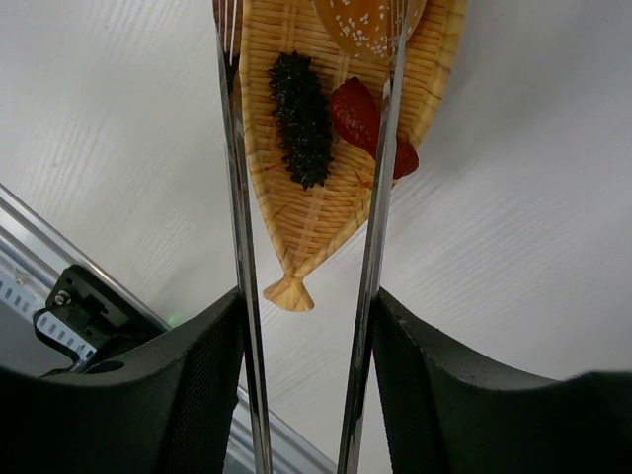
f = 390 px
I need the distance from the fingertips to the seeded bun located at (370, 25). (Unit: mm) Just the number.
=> 117
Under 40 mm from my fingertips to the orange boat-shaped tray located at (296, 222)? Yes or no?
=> no
